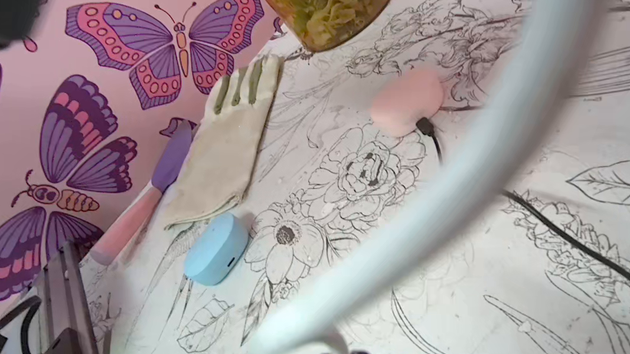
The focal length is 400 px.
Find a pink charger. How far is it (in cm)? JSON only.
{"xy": [408, 100], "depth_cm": 30.5}
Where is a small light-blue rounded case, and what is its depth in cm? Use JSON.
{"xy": [216, 252], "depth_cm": 32.8}
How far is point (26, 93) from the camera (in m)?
0.54
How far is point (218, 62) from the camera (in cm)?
68.4
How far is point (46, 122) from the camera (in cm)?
55.5
